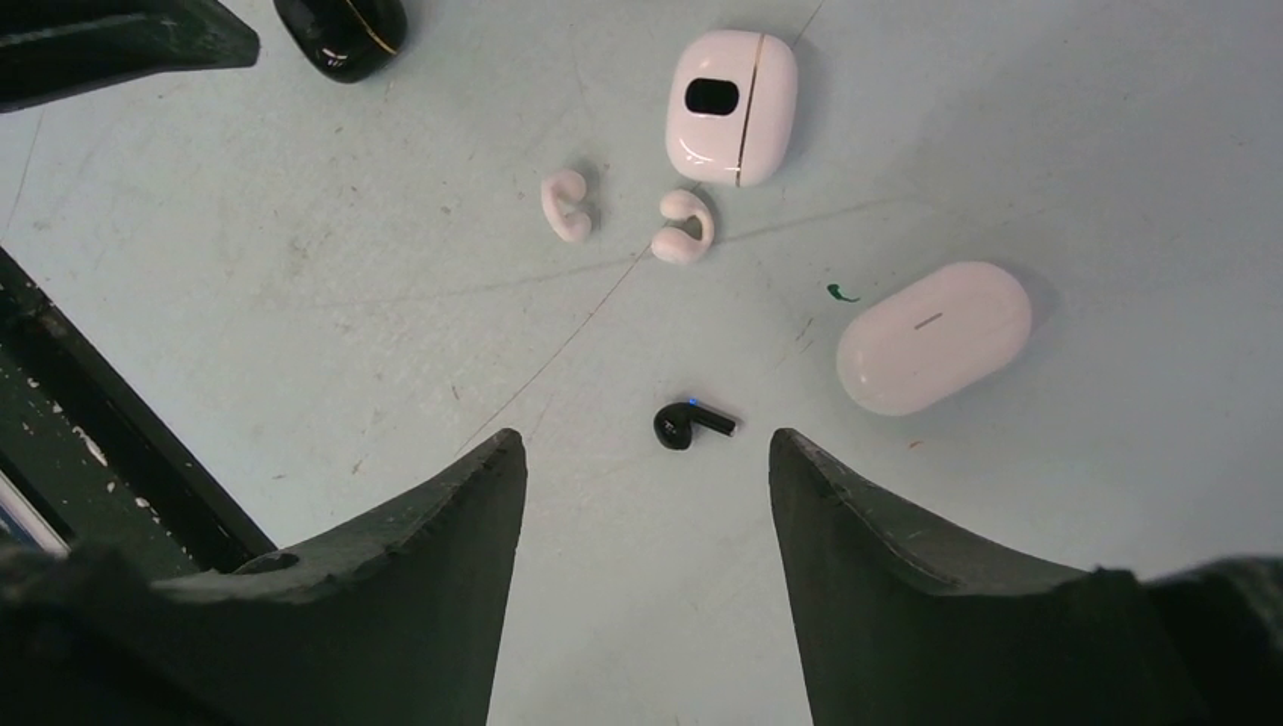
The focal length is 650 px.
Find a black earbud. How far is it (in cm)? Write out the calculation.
Pixel: (683, 415)
Opposite edges: (657, 433), (716, 414)
Span in the image = √((716 − 657)² + (433 − 414)²) = 62 px
Physical span ≈ 2.4 cm
Depth = focal length × physical span / span in the image = 650 × 2.4 / 62 = 25.2 cm
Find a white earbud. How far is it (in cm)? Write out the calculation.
Pixel: (675, 245)
Opposite edges: (676, 264), (693, 193)
Span in the image = √((693 − 676)² + (264 − 193)²) = 73 px
Physical span ≈ 2.7 cm
Depth = focal length × physical span / span in the image = 650 × 2.7 / 73 = 24.0 cm
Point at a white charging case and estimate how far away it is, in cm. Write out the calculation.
Pixel: (733, 99)
Opposite edges: (669, 101), (792, 114)
Span in the image = √((792 − 669)² + (114 − 101)²) = 124 px
Physical span ≈ 4.4 cm
Depth = focal length × physical span / span in the image = 650 × 4.4 / 124 = 23.1 cm
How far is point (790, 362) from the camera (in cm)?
25.0
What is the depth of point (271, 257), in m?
0.286
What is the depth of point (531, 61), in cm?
26.0
